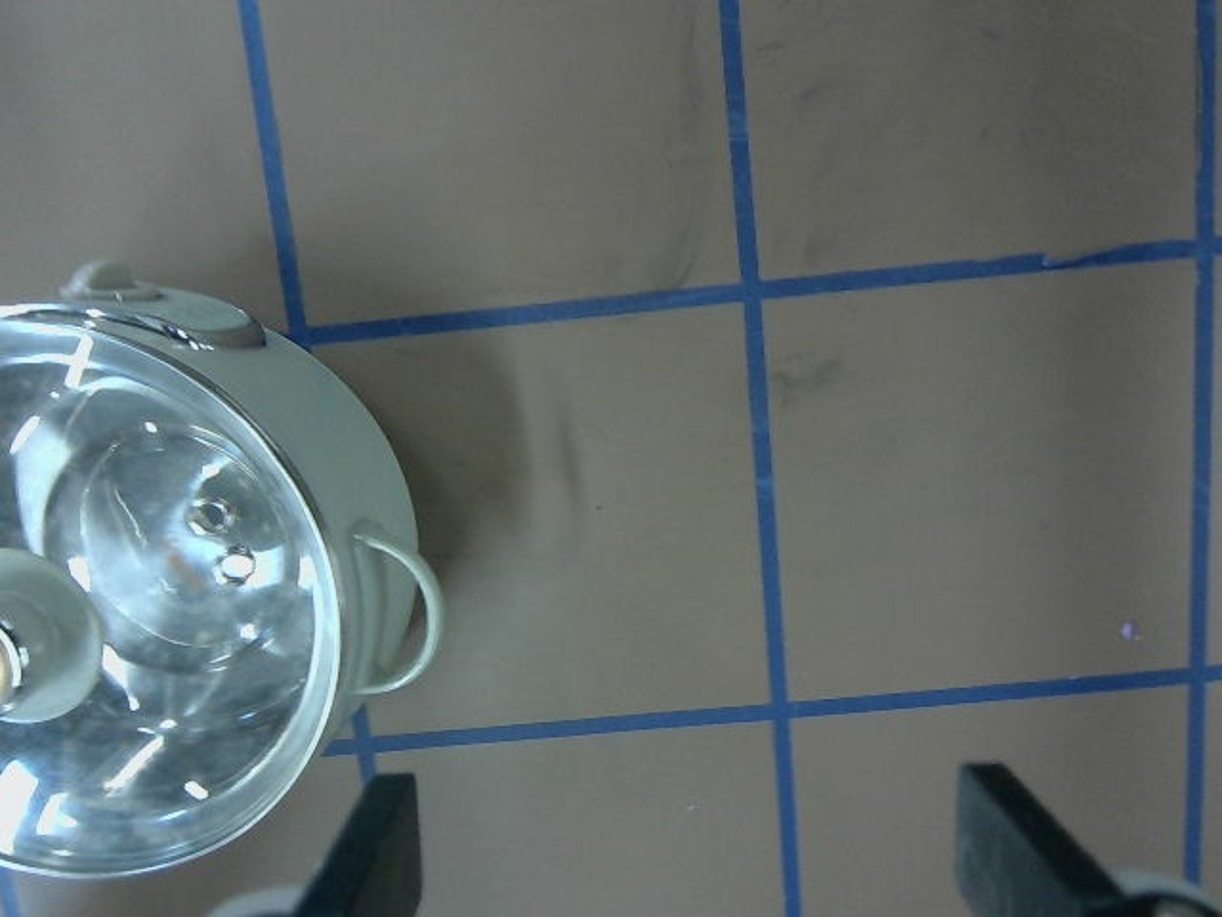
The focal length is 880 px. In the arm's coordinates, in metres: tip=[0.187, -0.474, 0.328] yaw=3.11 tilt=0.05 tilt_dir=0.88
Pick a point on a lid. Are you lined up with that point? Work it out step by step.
Lid: at (188, 629)
Where the gripper would land: (657, 484)
Offset right in the picture ≈ -0.233 m
Offset up in the picture ≈ -0.058 m
Picture right, in the arm's axes = (cos(yaw), sin(yaw)) = (cos(3.11), sin(3.11)) = (-1.000, 0.032)
Picture up, in the arm's axes = (-sin(yaw), cos(yaw)) = (-0.032, -1.000)
Move = offset right * picture right + offset up * picture up = -0.233 * (-1.000, 0.032) + (-0.058) * (-0.032, -1.000) = (0.235, 0.051) m
New position = tip + move = (0.187, -0.474) + (0.235, 0.051) = (0.422, -0.423) m
Distance to move = sqrt(0.235^2 + 0.051^2) = 0.240 m
Lined up (within 0.02 m)? 0.240 >= 0.02, so no
